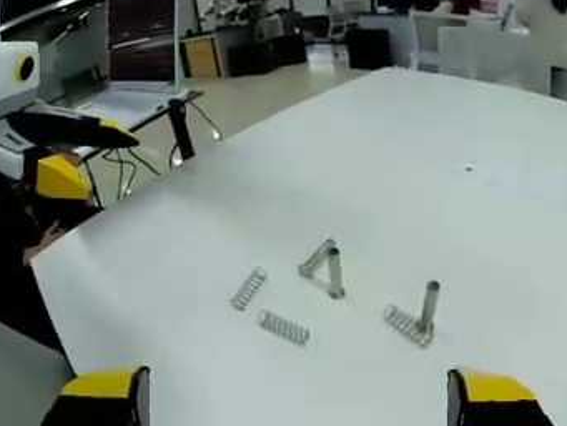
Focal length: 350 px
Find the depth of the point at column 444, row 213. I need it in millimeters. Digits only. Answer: 428
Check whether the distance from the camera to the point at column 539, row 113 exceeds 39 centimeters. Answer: Yes.
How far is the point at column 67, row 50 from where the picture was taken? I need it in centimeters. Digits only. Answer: 468.3
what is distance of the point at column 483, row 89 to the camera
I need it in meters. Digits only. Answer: 0.866
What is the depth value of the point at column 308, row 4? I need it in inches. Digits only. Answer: 203.4
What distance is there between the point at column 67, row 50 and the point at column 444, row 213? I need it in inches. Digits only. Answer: 251.1
